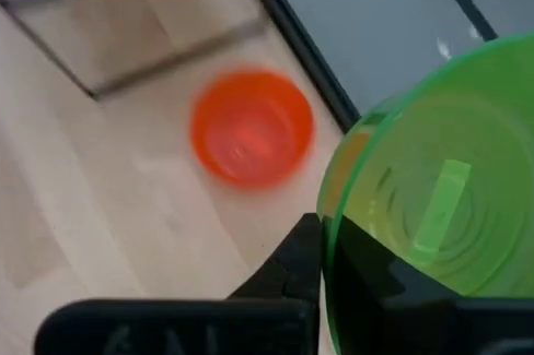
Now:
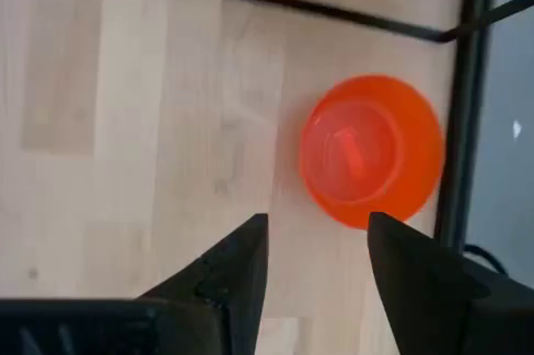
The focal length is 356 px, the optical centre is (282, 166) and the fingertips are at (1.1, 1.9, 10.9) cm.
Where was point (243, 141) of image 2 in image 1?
[167, 184]
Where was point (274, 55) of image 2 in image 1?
[156, 116]
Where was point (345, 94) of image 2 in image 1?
[212, 106]
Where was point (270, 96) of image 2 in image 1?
[169, 143]
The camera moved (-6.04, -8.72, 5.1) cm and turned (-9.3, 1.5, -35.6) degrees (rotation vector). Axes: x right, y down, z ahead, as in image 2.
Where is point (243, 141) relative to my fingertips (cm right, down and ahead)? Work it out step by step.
Match in image 1: (167, 184)
Lens distortion: small
Without the rotation = (167, 184) rotated by (9.3, -1.5, 35.6) degrees = (184, 54)
Parallax in y = 54 - 141 = -87 px
Pixels from centre = 54 - 166 = -112 px
Depth = (focal length × move down - pixels from centre × move ahead) / parallax = (356 × (-8.72) - (-112) × 5.1) / (-87) = (-3104.32 - (-571.2)) / (-87) = -2533.12 / (-87) = 29.1 cm
Right of the camera = (x - centre x) × depth / focal length = (243 - 282) × 29.1 / 356 = -3.2 cm
Down from the camera = (y - centre y) × depth / focal length = (141 - 166) × 29.1 / 356 = -2.0 cm
Offset = (right, down, depth) - fingertips = (-3.2, -2.0, 29.1) - (1.1, 1.9, 10.9) = (-4.3, -3.9, 18.2) cm
Would the fingertips close on that exact spot? no
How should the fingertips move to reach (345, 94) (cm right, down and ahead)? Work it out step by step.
Match in image 1: (212, 106)
Lens distortion: small
Without the rotation = (212, 106) rotated by (9.3, -1.5, 35.6) degrees = (268, 13)
Parallax in y = 13 - 94 = -81 px
Pixels from centre = 13 - 166 = -153 px
Depth = (focal length × move down - pixels from centre × move ahead) / parallax = (356 × (-8.72) - (-153) × 5.1) / (-81) = (-3104.32 - (-780.3)) / (-81) = -2324.02 / (-81) = 28.7 cm
Right of the camera = (x - centre x) × depth / focal length = (345 - 282) × 28.7 / 356 = 5.1 cm
Down from the camera = (y - centre y) × depth / focal length = (94 - 166) × 28.7 / 356 = -5.8 cm
Offset = (right, down, depth) - fingertips = (5.1, -5.8, 28.7) - (1.1, 1.9, 10.9) = (4.0, -7.7, 17.8) cm
Would the fingertips close on that exact spot? no
